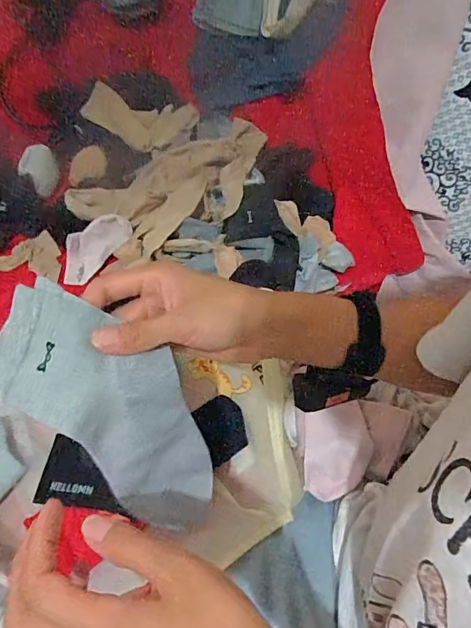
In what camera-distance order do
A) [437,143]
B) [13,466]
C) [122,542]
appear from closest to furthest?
[122,542], [13,466], [437,143]

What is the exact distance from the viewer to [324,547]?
18.33 inches

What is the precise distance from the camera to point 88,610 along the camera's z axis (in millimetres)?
234

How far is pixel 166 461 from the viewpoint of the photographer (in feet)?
1.187

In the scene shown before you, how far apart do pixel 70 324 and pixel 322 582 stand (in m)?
0.355

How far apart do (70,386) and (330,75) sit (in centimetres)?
60.2

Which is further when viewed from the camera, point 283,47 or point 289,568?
point 283,47

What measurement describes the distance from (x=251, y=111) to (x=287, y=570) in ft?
2.156

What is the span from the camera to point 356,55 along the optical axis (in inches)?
25.07

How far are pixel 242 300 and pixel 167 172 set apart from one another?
418 millimetres

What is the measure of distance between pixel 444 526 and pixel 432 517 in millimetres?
10

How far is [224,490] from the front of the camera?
518 millimetres

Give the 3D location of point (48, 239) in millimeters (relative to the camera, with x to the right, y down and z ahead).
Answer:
(-311, -124, 735)

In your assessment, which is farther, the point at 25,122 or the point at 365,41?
the point at 25,122

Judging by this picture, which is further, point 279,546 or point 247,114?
point 247,114

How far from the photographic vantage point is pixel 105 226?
2.214 ft

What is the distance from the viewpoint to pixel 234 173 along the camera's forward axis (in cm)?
69.2

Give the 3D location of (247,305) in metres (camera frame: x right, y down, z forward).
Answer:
(0.009, -0.006, 0.333)

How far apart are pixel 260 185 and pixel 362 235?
0.561 ft

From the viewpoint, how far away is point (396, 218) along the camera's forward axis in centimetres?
59.4

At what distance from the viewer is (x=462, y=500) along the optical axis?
197 millimetres

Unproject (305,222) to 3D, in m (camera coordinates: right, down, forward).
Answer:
(0.101, -0.132, 0.637)

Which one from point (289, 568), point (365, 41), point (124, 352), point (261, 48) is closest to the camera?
point (124, 352)
